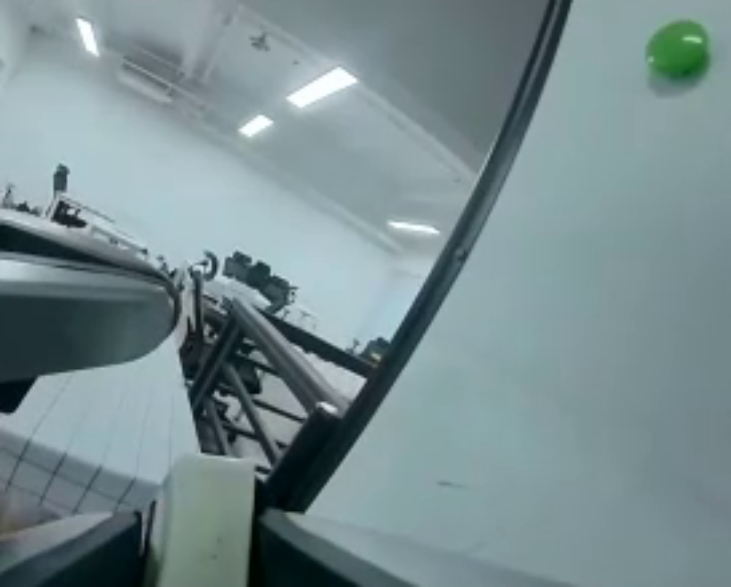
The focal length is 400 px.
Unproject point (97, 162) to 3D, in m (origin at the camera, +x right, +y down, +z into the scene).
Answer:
(-3.273, -1.779, 4.259)

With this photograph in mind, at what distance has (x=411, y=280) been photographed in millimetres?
5963

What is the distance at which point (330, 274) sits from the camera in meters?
5.59

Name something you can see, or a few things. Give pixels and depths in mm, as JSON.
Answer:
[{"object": "white eraser", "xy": [202, 561], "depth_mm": 83}]

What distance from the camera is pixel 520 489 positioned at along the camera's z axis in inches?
5.55

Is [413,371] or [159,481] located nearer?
[413,371]

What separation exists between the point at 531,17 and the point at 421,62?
72.1cm

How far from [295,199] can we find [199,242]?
1398mm

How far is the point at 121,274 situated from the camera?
0.10 meters

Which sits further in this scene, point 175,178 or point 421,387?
point 175,178

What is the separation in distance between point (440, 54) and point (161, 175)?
4.06 metres

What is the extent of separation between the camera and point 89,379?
77.5cm

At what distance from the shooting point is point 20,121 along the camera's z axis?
12.346 ft

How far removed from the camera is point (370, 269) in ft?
19.07

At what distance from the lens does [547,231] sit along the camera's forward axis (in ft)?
0.62

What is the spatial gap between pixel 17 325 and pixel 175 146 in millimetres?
5425

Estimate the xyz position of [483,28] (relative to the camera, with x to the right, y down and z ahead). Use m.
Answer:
(0.618, -1.213, 1.817)
